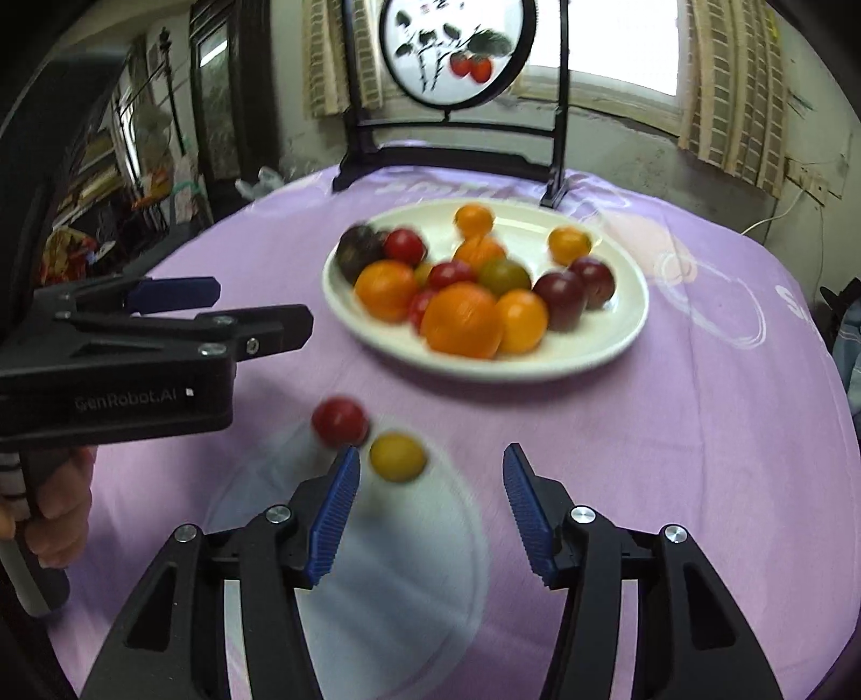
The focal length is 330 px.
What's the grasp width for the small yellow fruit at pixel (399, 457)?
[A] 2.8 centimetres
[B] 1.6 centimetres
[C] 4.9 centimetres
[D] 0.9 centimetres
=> [A] 2.8 centimetres
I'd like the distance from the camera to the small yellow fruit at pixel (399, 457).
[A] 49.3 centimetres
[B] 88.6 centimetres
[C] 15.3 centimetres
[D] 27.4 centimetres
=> [C] 15.3 centimetres
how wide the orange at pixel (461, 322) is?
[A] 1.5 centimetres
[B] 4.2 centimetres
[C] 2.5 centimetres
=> [B] 4.2 centimetres
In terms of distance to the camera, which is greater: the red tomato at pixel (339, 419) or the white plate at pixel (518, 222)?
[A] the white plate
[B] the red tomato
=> [A] the white plate
